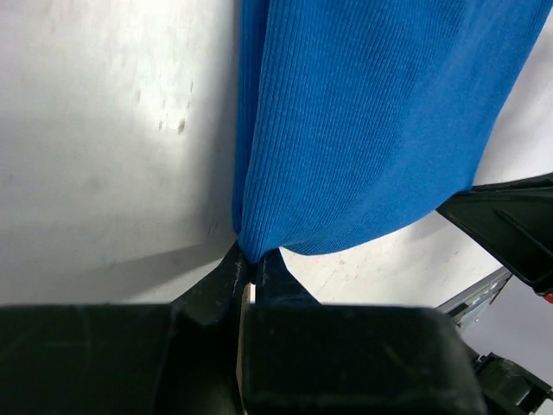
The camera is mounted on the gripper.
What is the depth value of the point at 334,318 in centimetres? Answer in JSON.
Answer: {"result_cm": 3.3}
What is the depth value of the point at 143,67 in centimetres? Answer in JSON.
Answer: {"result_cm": 9.1}
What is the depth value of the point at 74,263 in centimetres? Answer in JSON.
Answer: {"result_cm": 10.9}
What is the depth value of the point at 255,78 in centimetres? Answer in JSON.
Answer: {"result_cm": 10.5}
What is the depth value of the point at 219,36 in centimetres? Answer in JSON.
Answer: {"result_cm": 9.8}
